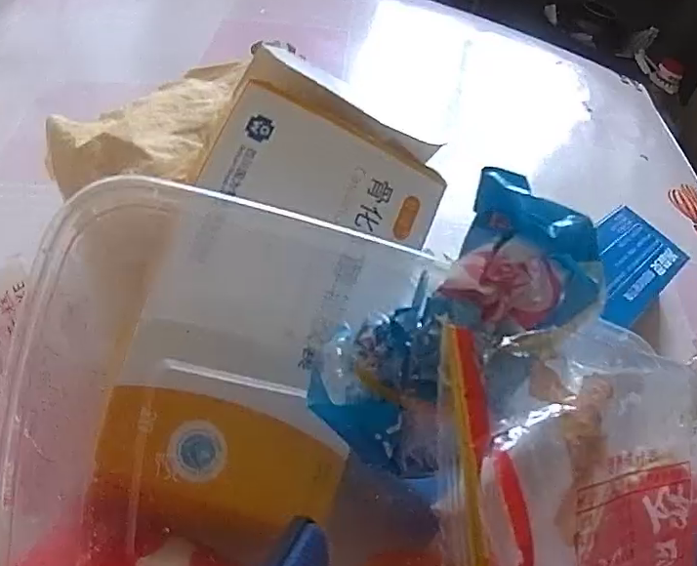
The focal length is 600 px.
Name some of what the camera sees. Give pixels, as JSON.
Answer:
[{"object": "clear wrapper", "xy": [601, 532]}]

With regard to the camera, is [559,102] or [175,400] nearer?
[175,400]

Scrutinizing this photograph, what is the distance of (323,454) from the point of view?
165 millimetres

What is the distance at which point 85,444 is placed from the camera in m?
0.14

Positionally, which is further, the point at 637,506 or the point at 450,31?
the point at 450,31

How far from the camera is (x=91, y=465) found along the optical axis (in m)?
0.14

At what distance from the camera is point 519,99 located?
406 millimetres

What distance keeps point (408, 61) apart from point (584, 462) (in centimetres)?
36.6

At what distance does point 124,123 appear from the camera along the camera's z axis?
211mm

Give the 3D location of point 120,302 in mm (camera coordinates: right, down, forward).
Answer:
(-59, 3, 146)

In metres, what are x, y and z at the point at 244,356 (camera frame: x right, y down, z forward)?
(-0.028, 0.019, 0.159)

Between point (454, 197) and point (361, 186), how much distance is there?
0.15m

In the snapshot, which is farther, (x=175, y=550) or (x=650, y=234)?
(x=650, y=234)

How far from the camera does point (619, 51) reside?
41.19 inches

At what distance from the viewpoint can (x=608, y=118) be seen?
418 mm

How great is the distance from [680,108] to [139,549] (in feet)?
3.98

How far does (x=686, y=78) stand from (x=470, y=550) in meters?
1.25

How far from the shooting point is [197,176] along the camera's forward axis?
6.34 inches
